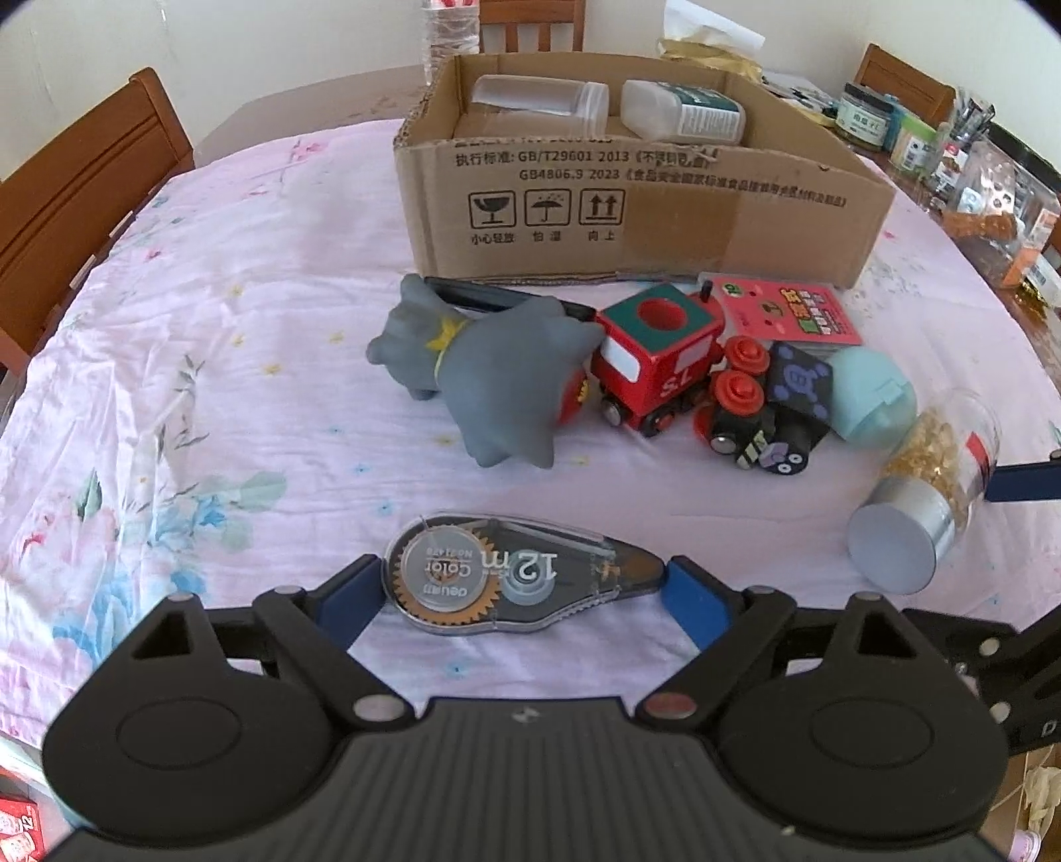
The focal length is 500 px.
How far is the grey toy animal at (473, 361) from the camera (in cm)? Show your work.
Actual size ~ 6.8 cm
Edge pixels: (387, 320), (571, 407)
Apparent size = sqrt((571 - 387)**2 + (407 - 320)**2) = 204 px
Depth = focal length * actual size / apparent size = 500 * 6.8 / 204 = 16.7 cm
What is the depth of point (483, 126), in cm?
32.3
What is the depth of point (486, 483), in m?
0.173
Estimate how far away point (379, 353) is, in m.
0.160
